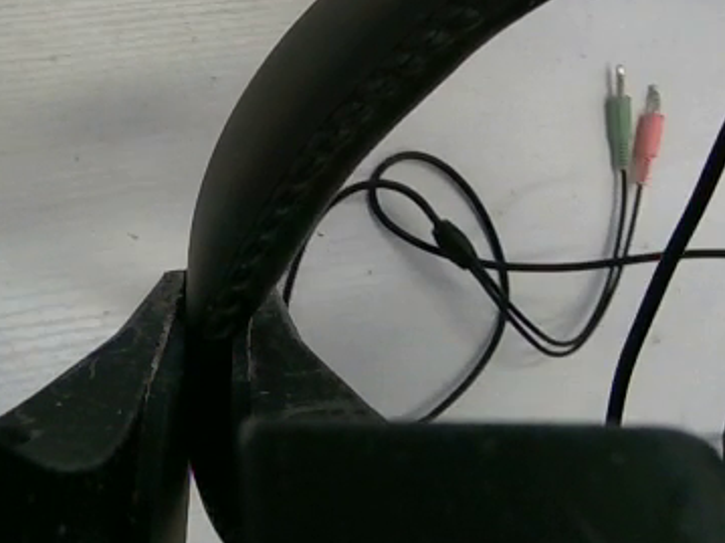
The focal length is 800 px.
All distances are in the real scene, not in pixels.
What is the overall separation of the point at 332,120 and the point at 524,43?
0.27 m

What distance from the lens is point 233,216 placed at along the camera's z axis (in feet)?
0.34

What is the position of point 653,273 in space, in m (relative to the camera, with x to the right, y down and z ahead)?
(0.139, 0.000, 0.406)

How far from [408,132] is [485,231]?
0.06 m

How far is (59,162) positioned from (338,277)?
0.389 feet

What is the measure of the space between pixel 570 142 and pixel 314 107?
11.42 inches

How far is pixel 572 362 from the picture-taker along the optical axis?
39.0 cm

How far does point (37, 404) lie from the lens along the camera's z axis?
3.28 inches

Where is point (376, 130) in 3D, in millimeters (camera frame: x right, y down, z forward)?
(2, -17, 96)

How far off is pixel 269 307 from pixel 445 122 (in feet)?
0.75

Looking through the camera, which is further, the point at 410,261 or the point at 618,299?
the point at 618,299

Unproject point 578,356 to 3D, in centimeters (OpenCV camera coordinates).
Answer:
(9.9, 3.9, 39.2)

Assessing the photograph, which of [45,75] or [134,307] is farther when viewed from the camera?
[134,307]

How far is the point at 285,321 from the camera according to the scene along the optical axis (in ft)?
0.38

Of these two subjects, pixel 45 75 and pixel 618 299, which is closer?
pixel 45 75

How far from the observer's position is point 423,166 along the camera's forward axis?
0.33 meters

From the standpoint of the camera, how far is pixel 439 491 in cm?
3.3

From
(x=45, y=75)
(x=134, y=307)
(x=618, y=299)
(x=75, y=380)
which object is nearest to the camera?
(x=75, y=380)

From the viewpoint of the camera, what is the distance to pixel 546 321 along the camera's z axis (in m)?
0.38

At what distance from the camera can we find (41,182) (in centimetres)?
25.6

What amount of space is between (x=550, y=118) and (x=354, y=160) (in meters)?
0.28

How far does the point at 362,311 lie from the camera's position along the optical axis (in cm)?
32.9

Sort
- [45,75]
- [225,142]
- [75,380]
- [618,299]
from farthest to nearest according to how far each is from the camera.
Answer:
[618,299], [45,75], [225,142], [75,380]
